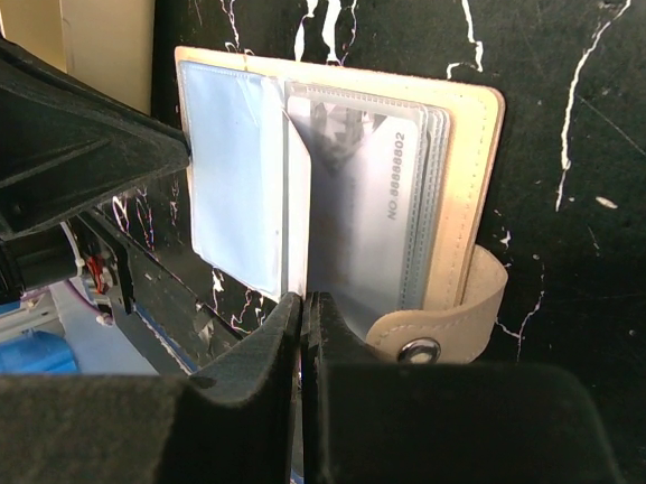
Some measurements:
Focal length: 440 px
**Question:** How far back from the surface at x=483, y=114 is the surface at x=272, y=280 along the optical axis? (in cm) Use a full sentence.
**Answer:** The extra depth of the surface at x=272, y=280 over the surface at x=483, y=114 is 7.8 centimeters.

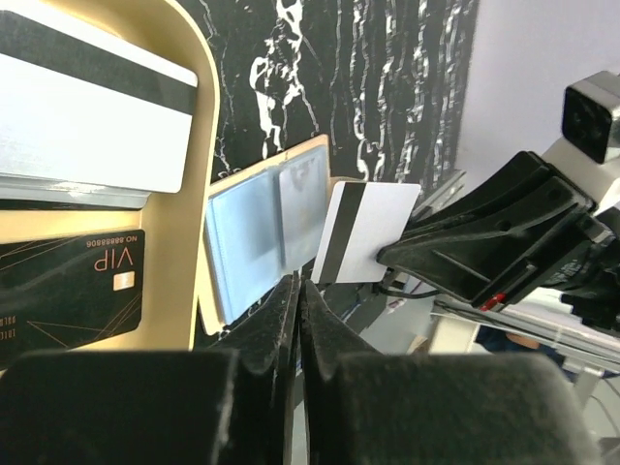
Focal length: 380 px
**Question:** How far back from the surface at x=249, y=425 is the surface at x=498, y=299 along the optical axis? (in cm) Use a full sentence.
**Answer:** The extra depth of the surface at x=498, y=299 over the surface at x=249, y=425 is 20.9 centimeters.

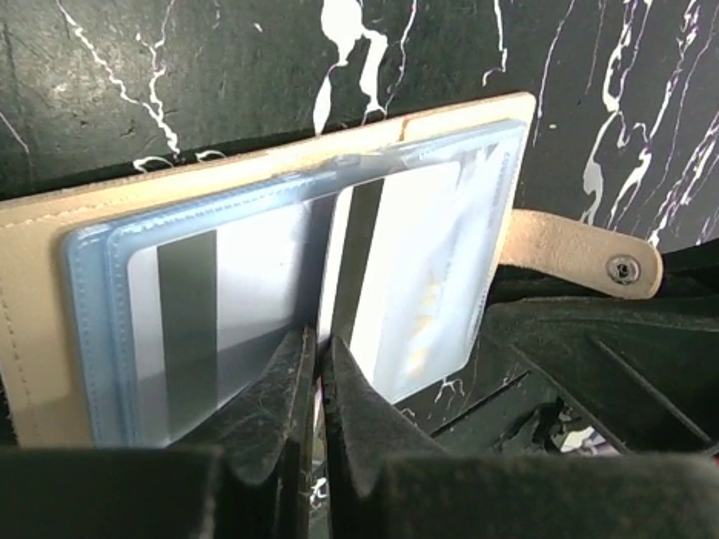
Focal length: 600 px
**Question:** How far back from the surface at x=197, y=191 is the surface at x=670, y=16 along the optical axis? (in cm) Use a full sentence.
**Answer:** The extra depth of the surface at x=670, y=16 over the surface at x=197, y=191 is 11.6 centimeters.

